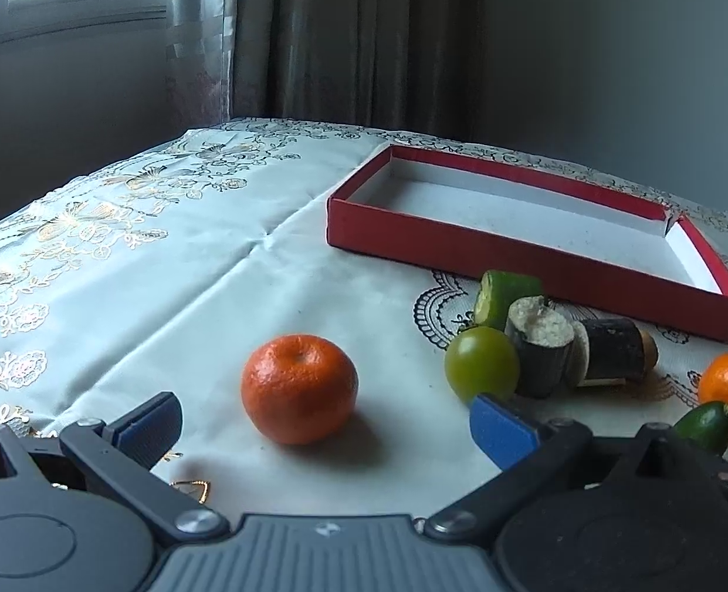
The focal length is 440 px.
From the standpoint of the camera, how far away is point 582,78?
39.68 inches

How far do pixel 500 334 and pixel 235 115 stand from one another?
2.269 ft

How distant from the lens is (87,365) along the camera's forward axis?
0.180m

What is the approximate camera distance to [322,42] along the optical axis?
2.494 feet

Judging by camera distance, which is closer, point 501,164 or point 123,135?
point 501,164

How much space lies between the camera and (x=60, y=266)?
253 millimetres

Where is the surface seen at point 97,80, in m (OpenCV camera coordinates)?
(-0.496, -0.412, 0.642)

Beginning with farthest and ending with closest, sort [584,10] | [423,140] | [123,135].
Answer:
[584,10]
[123,135]
[423,140]

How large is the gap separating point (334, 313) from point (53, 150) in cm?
74.2

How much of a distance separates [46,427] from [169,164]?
1.241 feet

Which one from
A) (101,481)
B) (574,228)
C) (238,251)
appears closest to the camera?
(101,481)

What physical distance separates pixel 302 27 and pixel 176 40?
0.243m

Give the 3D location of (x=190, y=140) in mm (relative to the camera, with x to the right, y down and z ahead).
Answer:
(-245, -224, 564)

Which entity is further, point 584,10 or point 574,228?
point 584,10

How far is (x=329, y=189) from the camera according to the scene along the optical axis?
401mm

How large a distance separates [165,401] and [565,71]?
1298 millimetres

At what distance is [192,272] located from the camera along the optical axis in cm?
26.2

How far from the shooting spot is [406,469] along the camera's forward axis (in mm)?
155

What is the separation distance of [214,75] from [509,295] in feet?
2.280

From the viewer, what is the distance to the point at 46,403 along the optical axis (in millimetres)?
154

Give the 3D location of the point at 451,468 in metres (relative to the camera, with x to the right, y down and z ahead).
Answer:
(0.034, 0.066, 0.157)

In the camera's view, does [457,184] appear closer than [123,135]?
Yes

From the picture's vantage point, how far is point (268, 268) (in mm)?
273
